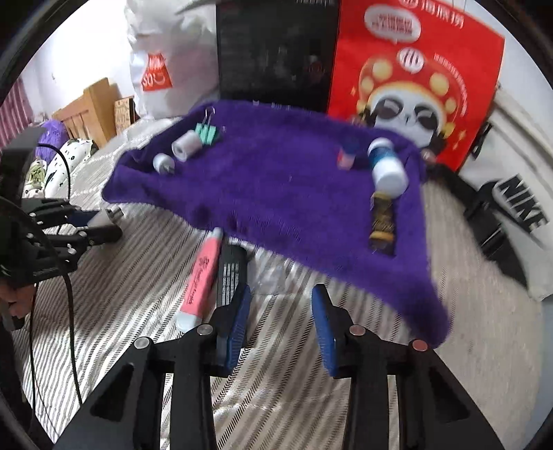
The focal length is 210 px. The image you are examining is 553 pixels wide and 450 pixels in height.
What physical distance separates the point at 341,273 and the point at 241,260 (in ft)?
0.245

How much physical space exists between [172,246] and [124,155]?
15.0cm

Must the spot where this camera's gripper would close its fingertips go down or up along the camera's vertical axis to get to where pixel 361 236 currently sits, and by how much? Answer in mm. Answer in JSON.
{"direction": "up", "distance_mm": 36}

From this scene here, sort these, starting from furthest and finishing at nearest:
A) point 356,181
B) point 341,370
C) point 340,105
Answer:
point 340,105 > point 356,181 > point 341,370

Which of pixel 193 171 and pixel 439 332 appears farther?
pixel 193 171

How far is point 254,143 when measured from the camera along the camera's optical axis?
0.872 feet

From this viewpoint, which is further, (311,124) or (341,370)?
(311,124)

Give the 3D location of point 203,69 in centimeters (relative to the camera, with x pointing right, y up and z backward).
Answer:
(-14.2, 30.5, -28.3)

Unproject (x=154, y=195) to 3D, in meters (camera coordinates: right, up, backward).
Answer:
(-0.129, 0.041, -0.186)

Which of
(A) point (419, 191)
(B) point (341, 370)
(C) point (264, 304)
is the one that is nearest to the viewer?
(B) point (341, 370)

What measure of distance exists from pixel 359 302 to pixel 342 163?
15.8 cm

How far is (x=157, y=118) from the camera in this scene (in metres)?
0.358

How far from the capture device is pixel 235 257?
6.19 inches

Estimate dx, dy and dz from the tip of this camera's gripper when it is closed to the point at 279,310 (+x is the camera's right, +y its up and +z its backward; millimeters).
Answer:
(-2, -17, -16)

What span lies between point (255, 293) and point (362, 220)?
0.386 ft

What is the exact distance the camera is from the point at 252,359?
0.123 meters

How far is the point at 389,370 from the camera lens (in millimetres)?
60

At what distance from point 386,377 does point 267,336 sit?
9.7 centimetres

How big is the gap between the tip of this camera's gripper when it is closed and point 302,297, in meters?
0.028

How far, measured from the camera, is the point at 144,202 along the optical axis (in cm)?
20.4

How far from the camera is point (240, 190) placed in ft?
0.690

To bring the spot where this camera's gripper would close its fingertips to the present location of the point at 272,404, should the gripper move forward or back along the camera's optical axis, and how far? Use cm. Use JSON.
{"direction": "back", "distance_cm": 2.5}

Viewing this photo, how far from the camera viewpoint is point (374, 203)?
0.637 feet

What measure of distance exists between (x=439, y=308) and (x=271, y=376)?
125mm

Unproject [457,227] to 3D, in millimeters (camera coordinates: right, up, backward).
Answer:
(221, 10, -199)

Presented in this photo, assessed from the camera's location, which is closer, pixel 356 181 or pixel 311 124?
pixel 356 181

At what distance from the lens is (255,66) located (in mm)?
269
